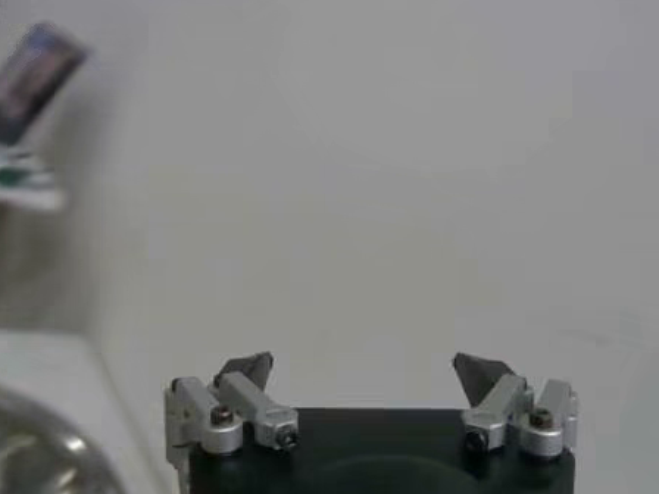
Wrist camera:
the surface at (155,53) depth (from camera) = 36.6 in.
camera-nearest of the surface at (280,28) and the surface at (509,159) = The surface at (509,159).
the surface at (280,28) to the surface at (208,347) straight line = 17.7 in.
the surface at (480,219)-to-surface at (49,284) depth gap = 25.4 in.
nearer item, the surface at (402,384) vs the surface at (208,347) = The surface at (402,384).
